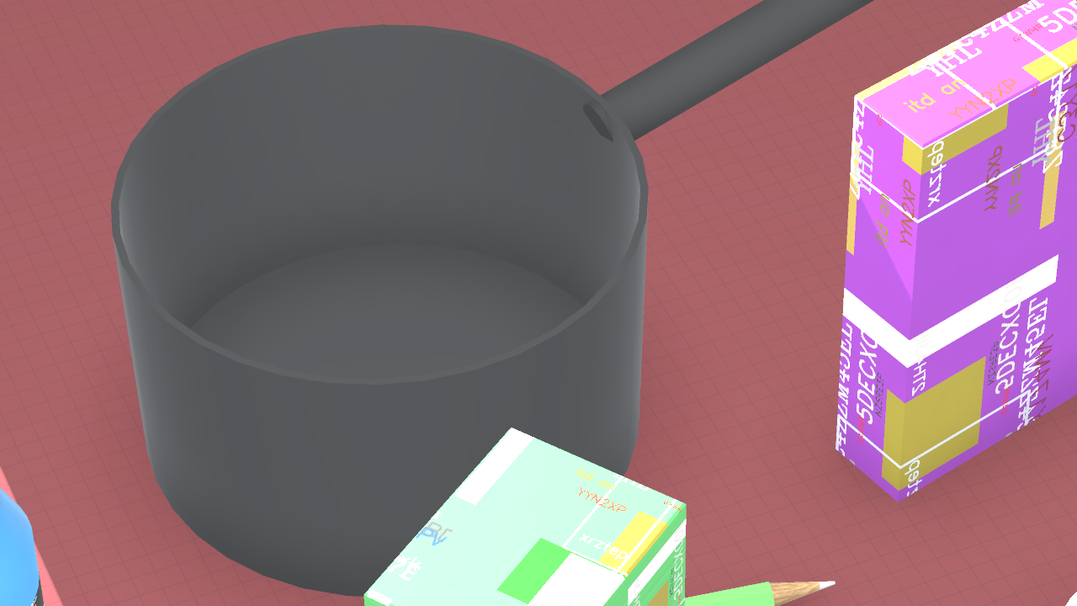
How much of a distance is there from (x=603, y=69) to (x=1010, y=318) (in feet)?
0.922

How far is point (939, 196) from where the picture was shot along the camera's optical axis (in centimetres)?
137.5

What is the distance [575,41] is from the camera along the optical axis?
5.507ft

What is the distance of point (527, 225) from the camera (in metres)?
1.551

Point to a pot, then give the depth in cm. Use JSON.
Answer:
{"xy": [391, 270], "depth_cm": 156.9}

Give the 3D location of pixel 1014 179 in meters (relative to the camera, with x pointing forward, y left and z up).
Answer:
(1.400, -0.173, 0.045)

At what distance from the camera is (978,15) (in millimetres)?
1687

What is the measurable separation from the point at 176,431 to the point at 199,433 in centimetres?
1.8

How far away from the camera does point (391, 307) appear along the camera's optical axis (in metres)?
1.553

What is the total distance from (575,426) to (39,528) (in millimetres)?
214

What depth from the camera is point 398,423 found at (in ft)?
4.522

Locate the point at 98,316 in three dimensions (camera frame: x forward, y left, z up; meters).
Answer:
(1.558, 0.178, -0.005)

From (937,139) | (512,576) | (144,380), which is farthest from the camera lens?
(144,380)

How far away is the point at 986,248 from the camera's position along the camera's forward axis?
1.414 meters

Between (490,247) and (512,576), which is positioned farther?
(490,247)

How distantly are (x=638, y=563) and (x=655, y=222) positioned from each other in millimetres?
384

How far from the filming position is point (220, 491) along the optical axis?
1434mm

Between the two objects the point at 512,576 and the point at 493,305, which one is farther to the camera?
the point at 493,305
